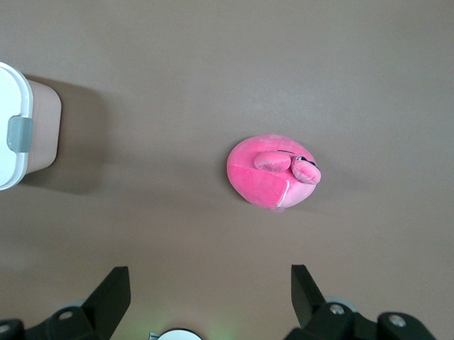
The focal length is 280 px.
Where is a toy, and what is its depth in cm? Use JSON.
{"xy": [268, 173], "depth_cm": 50.0}
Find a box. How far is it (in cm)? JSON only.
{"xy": [22, 135], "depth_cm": 48.2}
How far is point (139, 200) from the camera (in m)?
0.67
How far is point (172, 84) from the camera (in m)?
0.62
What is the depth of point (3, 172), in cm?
50.3
